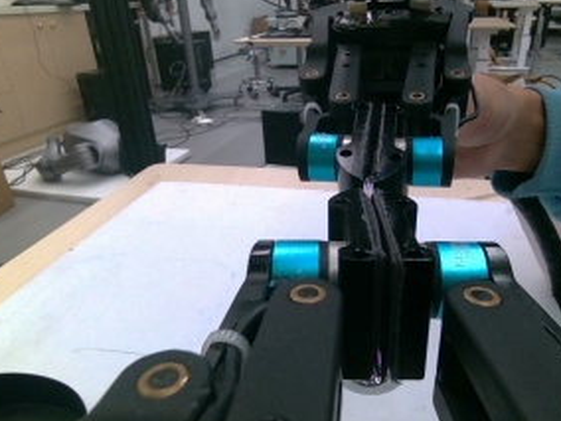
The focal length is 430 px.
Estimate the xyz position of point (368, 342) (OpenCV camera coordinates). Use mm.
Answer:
(17, 26, 84)

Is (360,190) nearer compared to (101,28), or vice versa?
(360,190)

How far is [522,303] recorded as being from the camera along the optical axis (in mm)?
66

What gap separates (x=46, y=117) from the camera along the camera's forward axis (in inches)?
116.85

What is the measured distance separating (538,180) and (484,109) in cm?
8.0

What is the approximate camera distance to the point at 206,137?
2.958m

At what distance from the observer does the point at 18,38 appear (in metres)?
2.725

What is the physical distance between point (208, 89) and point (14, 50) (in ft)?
4.823

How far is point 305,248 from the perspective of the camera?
9.1cm

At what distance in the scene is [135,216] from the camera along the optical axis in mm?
566

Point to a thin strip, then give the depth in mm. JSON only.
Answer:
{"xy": [372, 186], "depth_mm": 108}

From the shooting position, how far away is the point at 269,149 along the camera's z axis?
89.13 inches

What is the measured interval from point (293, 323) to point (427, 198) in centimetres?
53.4

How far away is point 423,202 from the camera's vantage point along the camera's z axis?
55.0cm

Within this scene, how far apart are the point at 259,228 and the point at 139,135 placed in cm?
104.5

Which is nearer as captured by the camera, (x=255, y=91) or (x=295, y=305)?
(x=295, y=305)

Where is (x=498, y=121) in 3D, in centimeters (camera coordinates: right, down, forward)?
(12.4, -5.1, 23.1)

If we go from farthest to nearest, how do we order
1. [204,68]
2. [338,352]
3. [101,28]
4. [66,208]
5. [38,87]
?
[204,68]
[38,87]
[66,208]
[101,28]
[338,352]
